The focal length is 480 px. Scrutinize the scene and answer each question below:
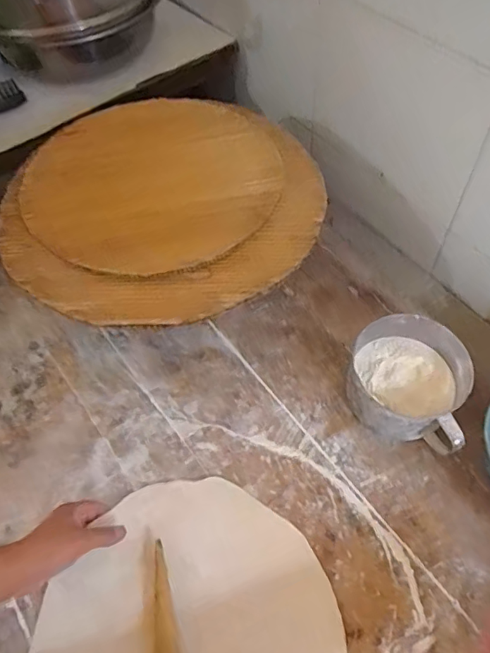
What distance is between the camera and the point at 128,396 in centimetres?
68.5

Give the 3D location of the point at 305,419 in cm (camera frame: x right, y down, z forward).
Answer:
(8.2, 12.5, 65.4)

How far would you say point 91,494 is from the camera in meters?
0.613

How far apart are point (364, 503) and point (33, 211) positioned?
0.586 meters

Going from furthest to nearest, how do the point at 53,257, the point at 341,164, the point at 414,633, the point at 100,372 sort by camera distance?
the point at 341,164, the point at 100,372, the point at 53,257, the point at 414,633

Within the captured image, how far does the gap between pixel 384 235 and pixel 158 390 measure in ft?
1.636

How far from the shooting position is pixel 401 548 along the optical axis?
56.9 centimetres

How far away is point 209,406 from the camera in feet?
2.181

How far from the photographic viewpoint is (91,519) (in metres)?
0.568

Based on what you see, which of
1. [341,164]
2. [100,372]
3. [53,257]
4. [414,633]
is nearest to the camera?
[414,633]

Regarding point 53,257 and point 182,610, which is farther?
point 53,257

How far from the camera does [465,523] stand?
59.7 centimetres

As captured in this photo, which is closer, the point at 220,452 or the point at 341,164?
the point at 220,452

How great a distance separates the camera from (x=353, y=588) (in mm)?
548

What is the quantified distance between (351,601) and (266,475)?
0.166m

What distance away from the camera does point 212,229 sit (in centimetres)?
63.2

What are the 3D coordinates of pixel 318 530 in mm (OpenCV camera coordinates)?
(88, 241, 576)

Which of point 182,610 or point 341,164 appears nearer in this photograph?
point 182,610

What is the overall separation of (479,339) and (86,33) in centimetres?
82.1

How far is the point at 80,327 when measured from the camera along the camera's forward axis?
0.738 meters

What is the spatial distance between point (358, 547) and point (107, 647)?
0.977 feet

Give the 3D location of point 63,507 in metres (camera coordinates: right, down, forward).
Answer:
(-0.202, 0.201, 0.549)

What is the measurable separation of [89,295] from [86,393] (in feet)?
0.570
